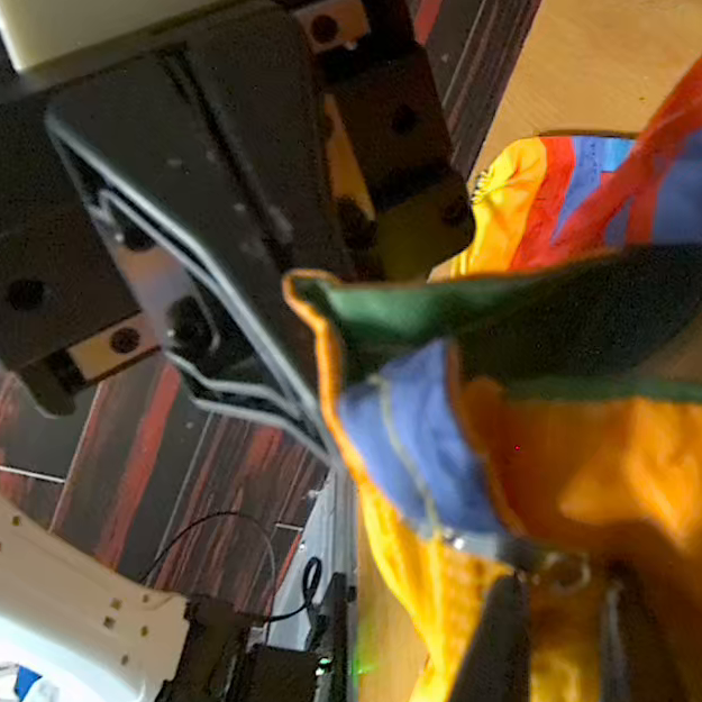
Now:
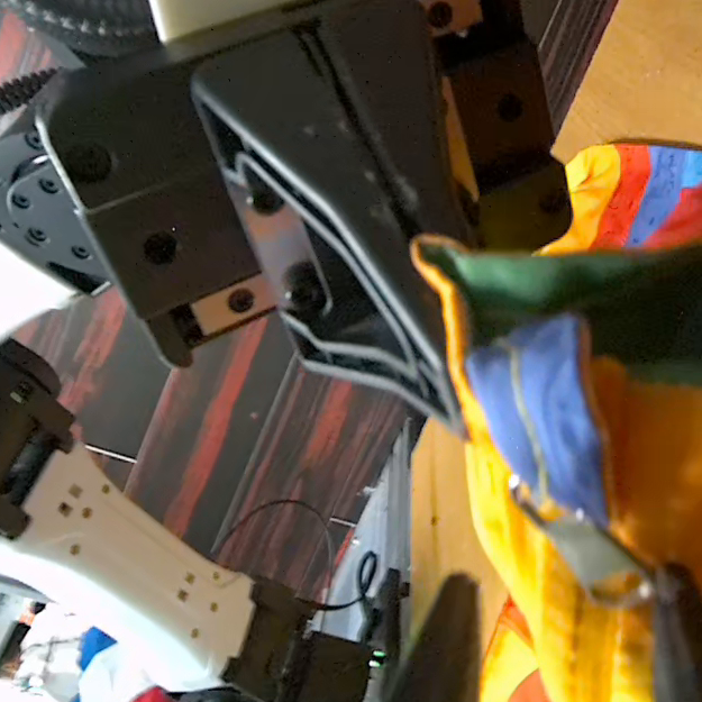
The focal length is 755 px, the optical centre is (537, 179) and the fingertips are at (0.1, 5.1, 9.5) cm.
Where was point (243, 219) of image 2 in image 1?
[114, 257]
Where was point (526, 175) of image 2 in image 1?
[423, 189]
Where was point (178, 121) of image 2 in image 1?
[33, 159]
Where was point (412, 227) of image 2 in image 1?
[286, 261]
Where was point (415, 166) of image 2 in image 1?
[288, 196]
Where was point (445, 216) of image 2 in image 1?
[322, 246]
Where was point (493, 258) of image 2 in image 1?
[366, 290]
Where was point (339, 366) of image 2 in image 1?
[229, 404]
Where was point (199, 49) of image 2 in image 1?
[55, 80]
